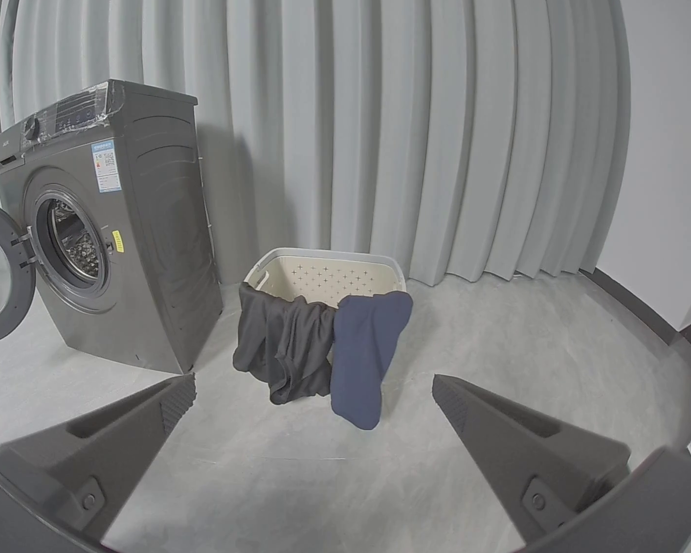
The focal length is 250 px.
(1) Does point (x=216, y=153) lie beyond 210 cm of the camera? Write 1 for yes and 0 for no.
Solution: 0
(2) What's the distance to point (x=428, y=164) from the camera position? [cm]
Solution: 102 cm
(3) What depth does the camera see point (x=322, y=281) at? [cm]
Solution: 80 cm
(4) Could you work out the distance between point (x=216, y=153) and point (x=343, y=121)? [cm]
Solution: 53 cm
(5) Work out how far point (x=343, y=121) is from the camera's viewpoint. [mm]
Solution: 878 mm
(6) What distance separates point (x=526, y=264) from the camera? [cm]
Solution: 132 cm
